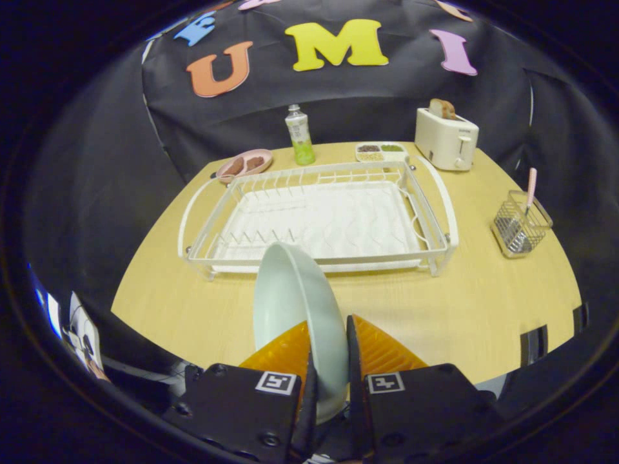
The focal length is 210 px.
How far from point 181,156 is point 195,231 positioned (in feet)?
2.186

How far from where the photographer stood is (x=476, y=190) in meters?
0.417

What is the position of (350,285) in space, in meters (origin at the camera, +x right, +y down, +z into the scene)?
(0.057, 0.089, 0.286)

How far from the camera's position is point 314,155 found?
0.620 m

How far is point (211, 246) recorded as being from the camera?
1.240 ft

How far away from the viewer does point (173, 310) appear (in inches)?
11.27

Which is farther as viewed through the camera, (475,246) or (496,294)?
(475,246)

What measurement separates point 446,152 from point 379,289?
0.457 metres

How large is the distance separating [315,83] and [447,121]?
1.624ft

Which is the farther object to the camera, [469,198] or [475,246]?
[469,198]

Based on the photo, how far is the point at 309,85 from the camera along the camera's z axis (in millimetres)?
582

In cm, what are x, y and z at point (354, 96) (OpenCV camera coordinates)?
(14.3, -58.4, 59.9)

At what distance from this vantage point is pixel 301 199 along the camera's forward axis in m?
0.472

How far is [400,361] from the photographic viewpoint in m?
0.073

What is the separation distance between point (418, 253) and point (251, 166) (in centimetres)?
63.0

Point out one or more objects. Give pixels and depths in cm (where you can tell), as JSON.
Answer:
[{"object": "small wire basket", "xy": [520, 225]}, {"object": "pale green plate", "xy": [293, 303]}, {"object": "white dish rack", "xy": [319, 216], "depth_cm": 41.8}, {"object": "green bottle", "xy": [300, 135], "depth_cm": 54.7}, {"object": "wooden table", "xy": [486, 309], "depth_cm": 20.3}, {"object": "white toaster", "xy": [445, 136], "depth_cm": 39.5}]

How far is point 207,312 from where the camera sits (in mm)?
282

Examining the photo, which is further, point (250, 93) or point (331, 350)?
point (250, 93)
